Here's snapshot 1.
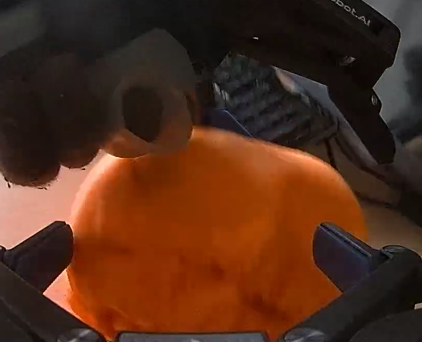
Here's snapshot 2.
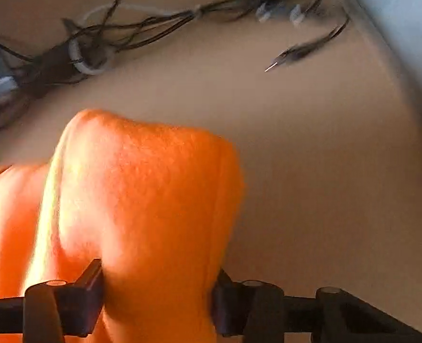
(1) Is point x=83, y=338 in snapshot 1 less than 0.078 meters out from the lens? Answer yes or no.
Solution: Yes.
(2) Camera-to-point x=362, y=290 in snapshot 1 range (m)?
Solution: 0.076 meters.
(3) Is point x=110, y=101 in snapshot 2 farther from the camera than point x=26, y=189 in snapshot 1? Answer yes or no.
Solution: Yes.
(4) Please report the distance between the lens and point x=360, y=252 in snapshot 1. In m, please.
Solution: 0.103 meters.
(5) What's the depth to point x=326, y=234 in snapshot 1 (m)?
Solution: 0.120 meters.
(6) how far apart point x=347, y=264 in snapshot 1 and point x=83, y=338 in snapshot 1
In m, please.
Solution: 0.078 meters.
